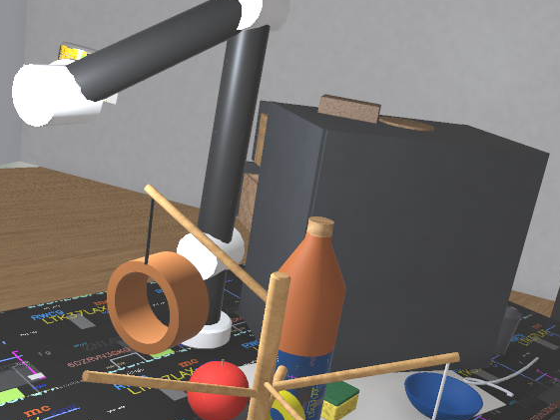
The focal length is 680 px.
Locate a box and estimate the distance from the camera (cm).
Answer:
(349,108), 110.4 cm

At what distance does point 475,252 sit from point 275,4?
50.2 centimetres

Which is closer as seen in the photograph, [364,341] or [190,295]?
[190,295]

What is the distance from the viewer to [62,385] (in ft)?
3.085

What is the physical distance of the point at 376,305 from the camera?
1.068 meters

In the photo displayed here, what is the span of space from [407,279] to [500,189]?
0.207 m

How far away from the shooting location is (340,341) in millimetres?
1067

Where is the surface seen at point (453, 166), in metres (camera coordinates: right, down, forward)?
(0.265, -0.067, 1.034)

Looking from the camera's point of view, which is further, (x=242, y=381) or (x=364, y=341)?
(x=364, y=341)

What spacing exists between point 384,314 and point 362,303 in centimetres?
4.8

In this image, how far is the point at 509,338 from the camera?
1.244m

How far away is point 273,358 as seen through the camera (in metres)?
0.608

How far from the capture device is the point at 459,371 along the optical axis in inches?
45.87

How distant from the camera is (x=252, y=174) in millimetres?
1334

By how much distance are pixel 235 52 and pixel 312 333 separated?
0.433 metres

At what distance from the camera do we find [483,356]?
117.8cm

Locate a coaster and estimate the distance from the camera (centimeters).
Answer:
[406, 124], 112.7 centimeters

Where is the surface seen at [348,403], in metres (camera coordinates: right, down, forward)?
(0.099, 0.278, 0.965)
